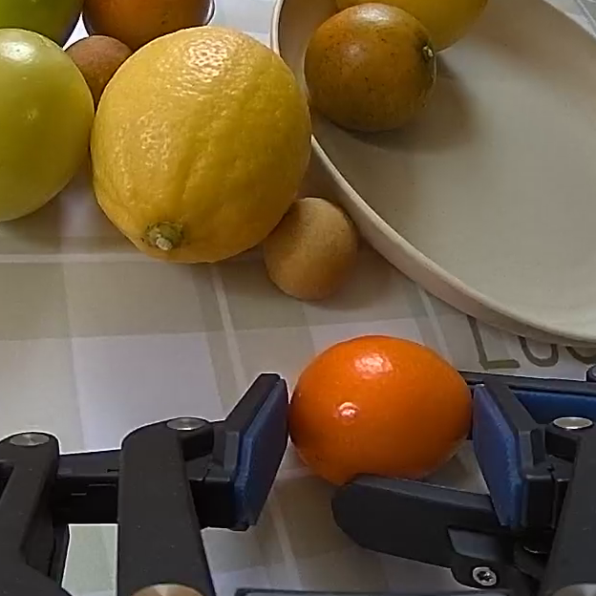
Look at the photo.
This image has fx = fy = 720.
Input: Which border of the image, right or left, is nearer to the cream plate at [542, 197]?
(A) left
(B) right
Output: (B)
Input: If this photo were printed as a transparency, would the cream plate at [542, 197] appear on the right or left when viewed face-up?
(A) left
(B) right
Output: (B)
